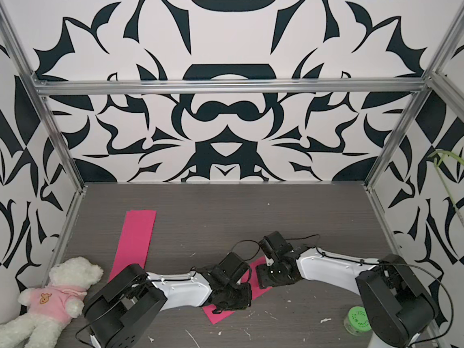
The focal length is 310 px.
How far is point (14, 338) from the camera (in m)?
0.775
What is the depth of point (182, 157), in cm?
117.8
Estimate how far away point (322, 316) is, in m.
0.884
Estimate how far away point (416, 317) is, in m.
0.493
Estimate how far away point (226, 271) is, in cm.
74.3
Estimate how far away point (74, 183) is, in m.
1.230
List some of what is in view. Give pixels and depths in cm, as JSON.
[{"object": "green hoop hanger", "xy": [435, 155], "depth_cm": 90.9}, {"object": "white teddy bear pink shirt", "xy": [50, 306], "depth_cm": 83.1}]
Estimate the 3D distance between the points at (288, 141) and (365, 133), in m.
0.273
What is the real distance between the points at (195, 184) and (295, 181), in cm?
41.2
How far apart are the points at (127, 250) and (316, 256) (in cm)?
62.7
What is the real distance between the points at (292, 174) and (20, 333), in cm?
104.5
